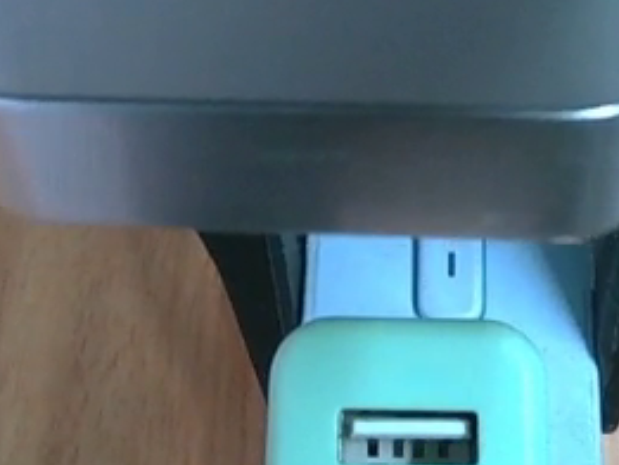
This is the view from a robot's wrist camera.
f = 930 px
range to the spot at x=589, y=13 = 42 millimetres.
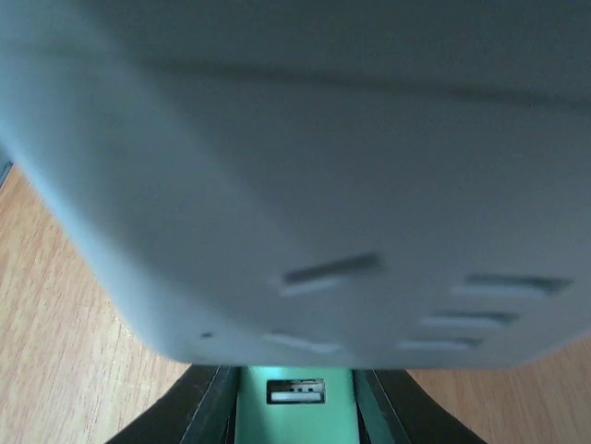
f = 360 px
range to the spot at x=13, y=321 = 156 millimetres.
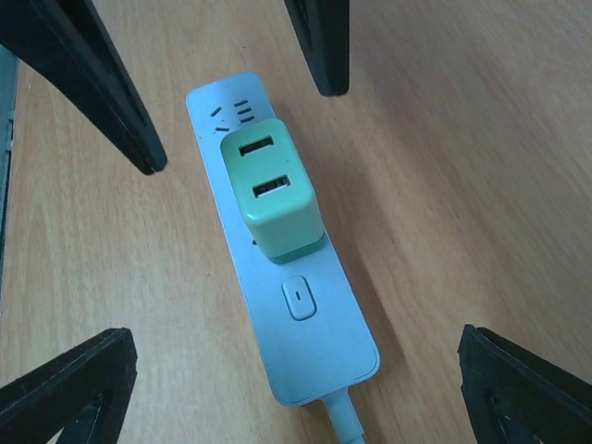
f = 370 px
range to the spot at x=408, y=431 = 149 millimetres.
